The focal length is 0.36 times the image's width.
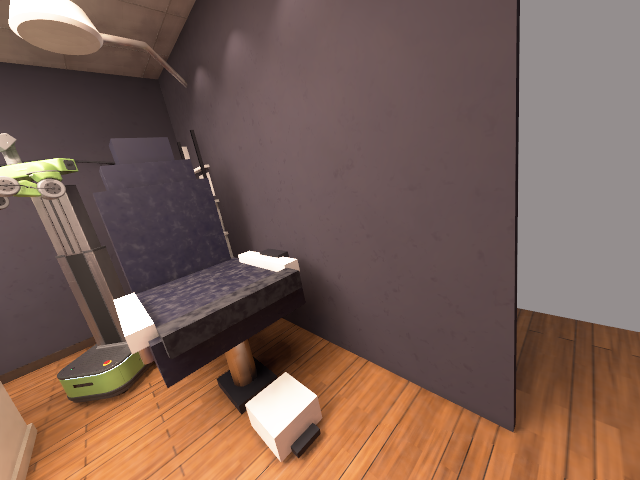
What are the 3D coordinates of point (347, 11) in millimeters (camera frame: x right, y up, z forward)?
(114, 949, 1019)

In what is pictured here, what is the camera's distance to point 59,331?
7.625 ft

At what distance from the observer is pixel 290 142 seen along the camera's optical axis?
4.935ft

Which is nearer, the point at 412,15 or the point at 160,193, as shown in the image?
the point at 412,15

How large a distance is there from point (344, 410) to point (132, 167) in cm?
193.5

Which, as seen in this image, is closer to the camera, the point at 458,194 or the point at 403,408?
the point at 458,194

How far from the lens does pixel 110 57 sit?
222.2cm

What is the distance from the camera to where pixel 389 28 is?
0.93m

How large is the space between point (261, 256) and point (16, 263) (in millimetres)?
2258

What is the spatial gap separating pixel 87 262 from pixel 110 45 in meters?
1.84

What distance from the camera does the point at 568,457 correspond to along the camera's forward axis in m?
0.93

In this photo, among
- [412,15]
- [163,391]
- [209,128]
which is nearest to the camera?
[412,15]

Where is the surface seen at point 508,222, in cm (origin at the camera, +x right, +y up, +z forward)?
(64.7, 6.0, 84.1)

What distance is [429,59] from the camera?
864mm

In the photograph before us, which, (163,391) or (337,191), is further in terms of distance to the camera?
(163,391)

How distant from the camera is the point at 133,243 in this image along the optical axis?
1.59m

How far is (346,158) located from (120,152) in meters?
1.44

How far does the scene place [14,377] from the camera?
2.13 m

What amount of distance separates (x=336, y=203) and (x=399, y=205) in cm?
38.4

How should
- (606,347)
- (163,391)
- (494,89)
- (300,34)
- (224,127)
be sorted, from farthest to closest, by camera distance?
(224,127) > (163,391) > (606,347) > (300,34) > (494,89)

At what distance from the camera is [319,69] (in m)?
1.20

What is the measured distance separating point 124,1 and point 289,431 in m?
2.81

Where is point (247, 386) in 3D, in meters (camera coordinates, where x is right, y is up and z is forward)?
(-0.441, -0.891, 1.492)
